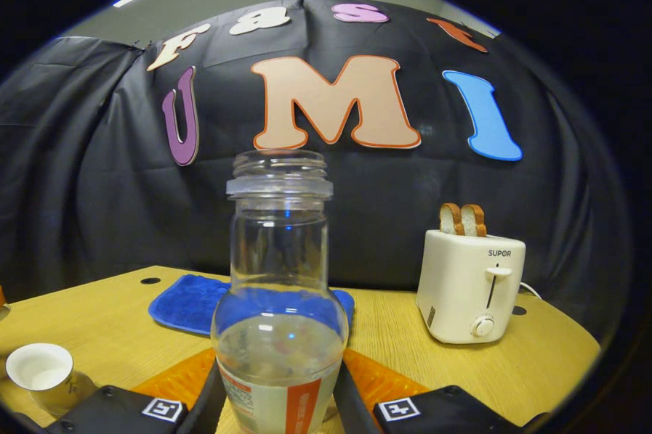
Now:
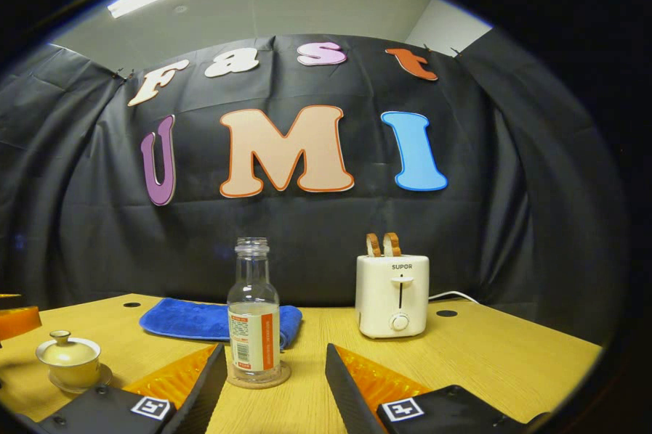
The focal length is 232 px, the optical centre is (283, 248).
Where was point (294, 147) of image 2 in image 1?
[345, 96]
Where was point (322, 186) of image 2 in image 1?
[382, 141]
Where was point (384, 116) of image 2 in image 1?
[446, 74]
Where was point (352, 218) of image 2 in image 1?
[418, 183]
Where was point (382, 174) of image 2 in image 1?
[452, 134]
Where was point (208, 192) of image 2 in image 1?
[240, 147]
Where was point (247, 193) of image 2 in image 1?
[288, 146]
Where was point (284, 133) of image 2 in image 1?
[331, 81]
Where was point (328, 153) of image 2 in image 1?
[387, 104]
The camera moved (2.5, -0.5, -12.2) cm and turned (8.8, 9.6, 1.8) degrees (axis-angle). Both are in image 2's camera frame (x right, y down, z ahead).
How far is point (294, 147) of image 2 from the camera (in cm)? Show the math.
Same point in image 1: (345, 96)
Lens distortion: too large to triangulate
Depth by eye: about 59.0 cm
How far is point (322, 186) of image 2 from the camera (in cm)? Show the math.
Same point in image 1: (382, 141)
Lens distortion: too large to triangulate
Depth by eye: about 58.8 cm
